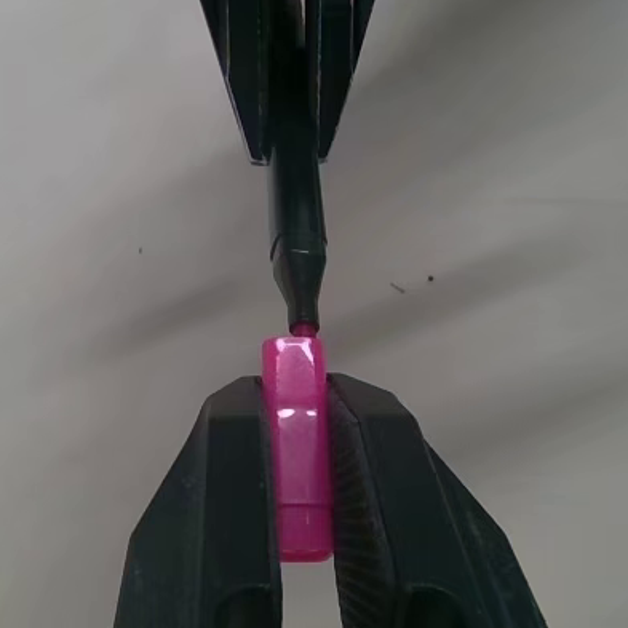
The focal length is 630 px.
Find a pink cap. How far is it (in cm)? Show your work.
Position in the image: (293, 360)
Edge pixels: (292, 338), (303, 562)
Apparent span = sqrt((303 - 292)^2 + (562 - 338)^2) = 224 px
True span: about 3.3 cm
Distance from the camera = focal length * true span / apparent span = 630 * 3.3 / 224 = 9.3 cm
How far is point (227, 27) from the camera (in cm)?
10.8
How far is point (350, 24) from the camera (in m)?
0.11
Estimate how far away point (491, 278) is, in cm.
18.0
